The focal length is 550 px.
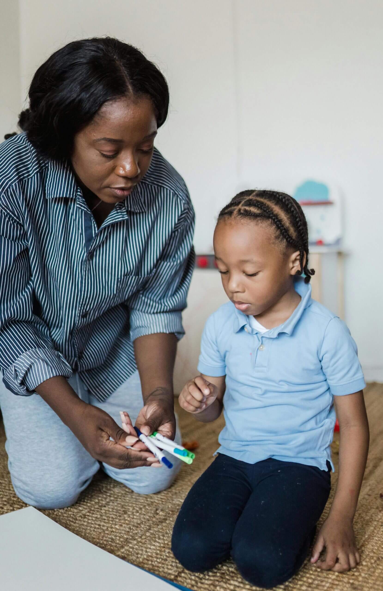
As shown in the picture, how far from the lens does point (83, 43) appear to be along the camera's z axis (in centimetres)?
92

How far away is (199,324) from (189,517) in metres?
1.32

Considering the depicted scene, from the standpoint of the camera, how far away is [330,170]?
7.52 feet

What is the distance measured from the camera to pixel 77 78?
0.89m

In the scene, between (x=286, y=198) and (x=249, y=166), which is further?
(x=249, y=166)

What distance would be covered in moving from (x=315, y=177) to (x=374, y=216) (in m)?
0.29

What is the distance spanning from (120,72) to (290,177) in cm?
156

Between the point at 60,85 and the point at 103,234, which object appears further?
the point at 103,234

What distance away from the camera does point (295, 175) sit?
92.3 inches

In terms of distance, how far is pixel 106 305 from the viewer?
1.18 m

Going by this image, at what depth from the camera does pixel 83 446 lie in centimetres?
117

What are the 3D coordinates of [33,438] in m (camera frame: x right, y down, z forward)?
(-0.34, 0.31, 1.17)

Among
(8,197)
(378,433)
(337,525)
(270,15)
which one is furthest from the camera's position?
(270,15)

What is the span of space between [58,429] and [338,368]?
615 mm

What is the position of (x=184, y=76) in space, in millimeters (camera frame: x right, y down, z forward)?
(-32, -1005, 2525)

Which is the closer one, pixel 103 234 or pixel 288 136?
pixel 103 234

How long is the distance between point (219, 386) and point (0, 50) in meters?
2.14

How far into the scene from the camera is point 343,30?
87.4 inches

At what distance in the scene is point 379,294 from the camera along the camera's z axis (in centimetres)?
226

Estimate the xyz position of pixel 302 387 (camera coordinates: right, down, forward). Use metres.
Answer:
(0.19, 0.16, 0.94)

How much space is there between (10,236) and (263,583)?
0.73 metres

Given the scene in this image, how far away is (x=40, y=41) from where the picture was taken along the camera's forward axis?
2.71 m

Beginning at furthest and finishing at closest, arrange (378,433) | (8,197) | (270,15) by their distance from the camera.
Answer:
(270,15) > (378,433) > (8,197)
